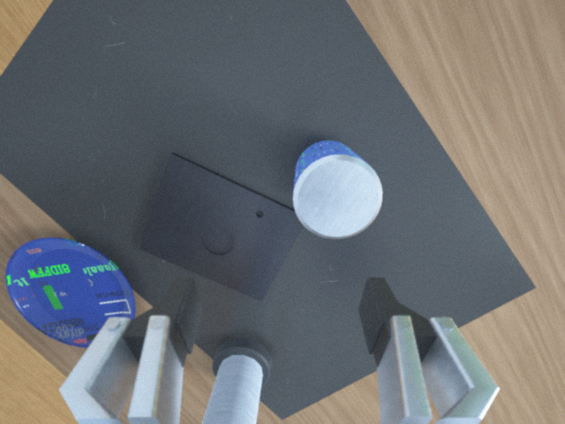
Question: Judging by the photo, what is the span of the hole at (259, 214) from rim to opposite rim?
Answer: approximately 1.0cm

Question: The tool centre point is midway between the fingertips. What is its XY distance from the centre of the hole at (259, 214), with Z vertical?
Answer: approximately 6.2cm

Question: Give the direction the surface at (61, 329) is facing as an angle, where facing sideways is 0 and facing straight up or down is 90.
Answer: approximately 68°

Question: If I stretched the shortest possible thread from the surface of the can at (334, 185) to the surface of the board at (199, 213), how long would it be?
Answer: approximately 2.2cm

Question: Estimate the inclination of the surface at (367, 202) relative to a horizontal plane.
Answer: approximately 0°

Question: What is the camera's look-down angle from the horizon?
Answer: approximately 70°

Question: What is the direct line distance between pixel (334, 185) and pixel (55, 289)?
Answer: approximately 44.0cm

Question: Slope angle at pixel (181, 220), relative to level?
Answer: approximately 0°

